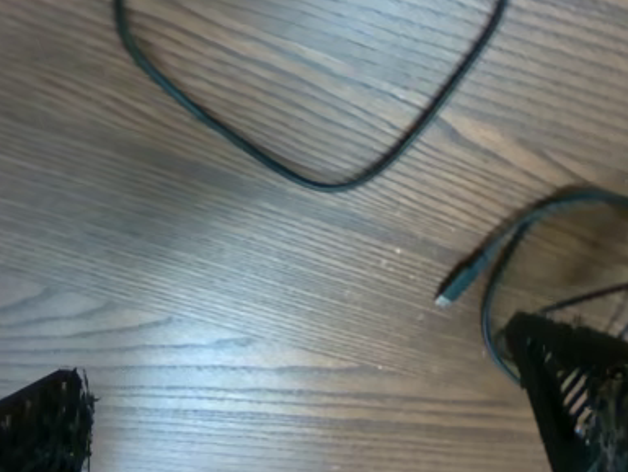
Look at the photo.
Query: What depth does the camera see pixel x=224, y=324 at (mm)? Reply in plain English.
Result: The estimated depth of pixel x=224, y=324 from the camera is 310mm.
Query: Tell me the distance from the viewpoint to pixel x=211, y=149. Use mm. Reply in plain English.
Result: Seen from the camera, pixel x=211, y=149 lies at a depth of 271mm.
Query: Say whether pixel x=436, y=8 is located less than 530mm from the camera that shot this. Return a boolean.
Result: true
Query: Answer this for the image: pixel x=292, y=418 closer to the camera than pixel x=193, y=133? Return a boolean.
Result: false
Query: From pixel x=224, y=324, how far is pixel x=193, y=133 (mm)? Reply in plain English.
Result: The real-world distance between pixel x=224, y=324 and pixel x=193, y=133 is approximately 111mm.
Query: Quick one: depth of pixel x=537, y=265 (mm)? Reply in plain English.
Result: Pixel x=537, y=265 is at a depth of 319mm.
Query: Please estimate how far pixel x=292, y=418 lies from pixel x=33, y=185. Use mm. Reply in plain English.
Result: The distance separating pixel x=292, y=418 and pixel x=33, y=185 is roughly 203mm.
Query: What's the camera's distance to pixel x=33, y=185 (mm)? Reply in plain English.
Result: Seen from the camera, pixel x=33, y=185 lies at a depth of 268mm.
